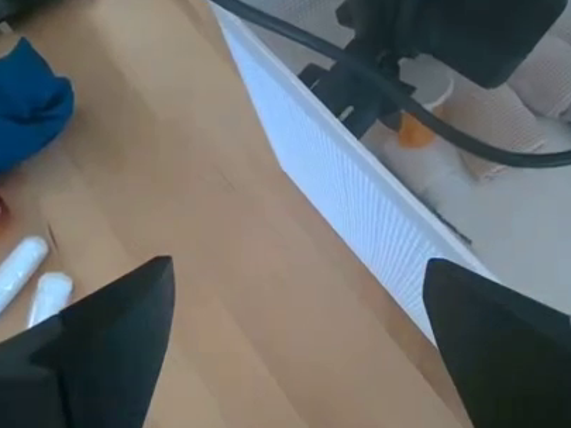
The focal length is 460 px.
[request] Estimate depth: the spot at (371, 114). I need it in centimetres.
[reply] 27.4
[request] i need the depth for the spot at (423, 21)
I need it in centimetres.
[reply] 25.1
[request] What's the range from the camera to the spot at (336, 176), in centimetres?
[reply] 27.3
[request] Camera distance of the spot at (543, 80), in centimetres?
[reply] 40.3
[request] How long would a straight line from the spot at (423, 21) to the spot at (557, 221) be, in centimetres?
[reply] 23.1
